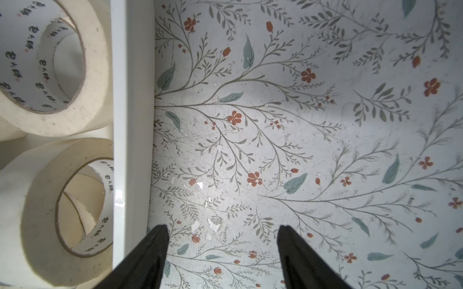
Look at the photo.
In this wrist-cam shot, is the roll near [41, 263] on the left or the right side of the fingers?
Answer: left
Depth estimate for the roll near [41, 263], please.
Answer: 0.104 m
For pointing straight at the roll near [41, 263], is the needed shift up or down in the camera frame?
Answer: down
